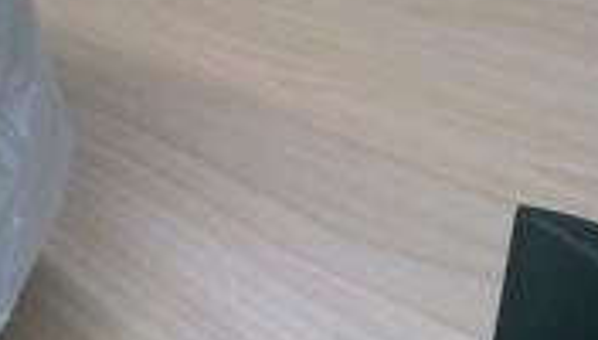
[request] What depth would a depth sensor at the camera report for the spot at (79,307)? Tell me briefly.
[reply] The spot at (79,307) sits 22.2 centimetres from the camera.
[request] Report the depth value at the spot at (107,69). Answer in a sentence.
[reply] The spot at (107,69) appears at a camera distance of 31.3 centimetres.
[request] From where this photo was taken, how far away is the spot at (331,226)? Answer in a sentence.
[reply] Seen from the camera, the spot at (331,226) lies at a depth of 24.1 centimetres.
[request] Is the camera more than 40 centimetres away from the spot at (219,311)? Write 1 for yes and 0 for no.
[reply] 0
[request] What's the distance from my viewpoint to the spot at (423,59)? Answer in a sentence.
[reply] Measured from the camera, the spot at (423,59) is 30.0 centimetres away.
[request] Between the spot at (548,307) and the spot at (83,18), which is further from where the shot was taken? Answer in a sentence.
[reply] For the spot at (83,18) versus the spot at (548,307), the deeper object is the spot at (83,18).
